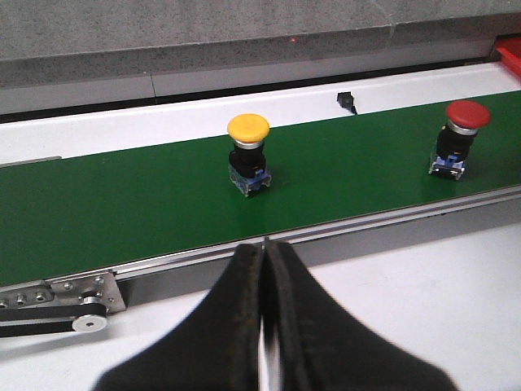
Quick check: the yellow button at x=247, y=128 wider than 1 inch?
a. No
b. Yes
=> b
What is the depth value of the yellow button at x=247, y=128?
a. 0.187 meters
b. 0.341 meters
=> b
